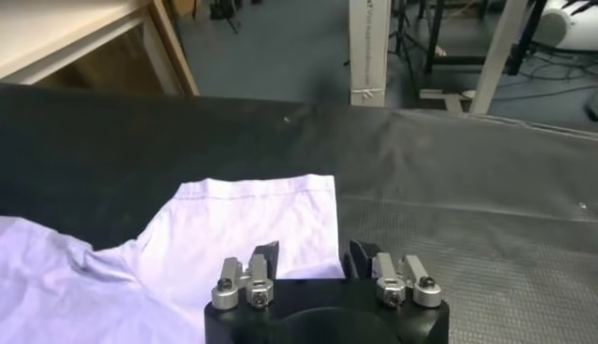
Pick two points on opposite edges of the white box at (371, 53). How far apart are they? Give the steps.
True size ≈ 10.7 cm
Edge pixels: (350, 53), (386, 53)
Apparent size = 386 − 350 = 36 px
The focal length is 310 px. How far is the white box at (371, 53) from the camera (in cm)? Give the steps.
Depth = focal length × true size ÷ apparent size = 310 × 10.7 ÷ 36 = 92.1 cm
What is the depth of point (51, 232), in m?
0.281
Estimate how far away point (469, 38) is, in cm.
227.5
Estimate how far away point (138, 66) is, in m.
1.077
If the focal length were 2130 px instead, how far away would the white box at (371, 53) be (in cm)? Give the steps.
Depth = focal length × true size ÷ apparent size = 2130 × 10.7 ÷ 36 = 633.1 cm
